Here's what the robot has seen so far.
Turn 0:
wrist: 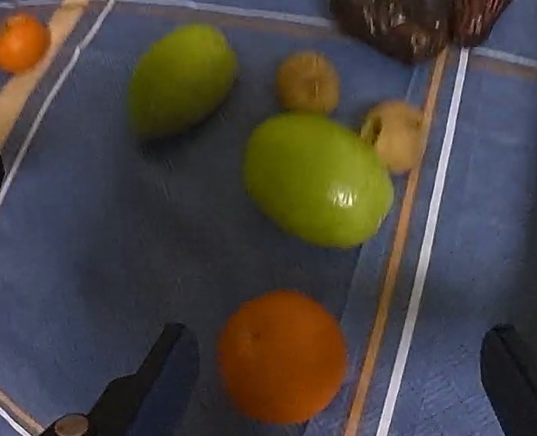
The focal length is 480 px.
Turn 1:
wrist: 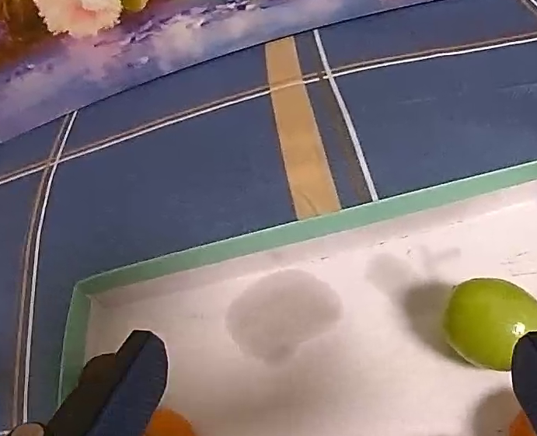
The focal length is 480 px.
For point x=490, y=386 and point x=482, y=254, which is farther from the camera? Point x=482, y=254
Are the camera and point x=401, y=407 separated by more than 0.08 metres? Yes
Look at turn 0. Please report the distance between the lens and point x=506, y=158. 0.159 metres
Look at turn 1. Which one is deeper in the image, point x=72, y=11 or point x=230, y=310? Point x=72, y=11
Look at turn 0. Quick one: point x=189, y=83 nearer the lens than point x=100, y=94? Yes
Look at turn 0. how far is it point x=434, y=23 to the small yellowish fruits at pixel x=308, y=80 0.057 metres
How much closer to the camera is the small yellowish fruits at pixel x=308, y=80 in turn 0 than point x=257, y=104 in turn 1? 0.175 metres
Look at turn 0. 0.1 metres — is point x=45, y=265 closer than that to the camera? No
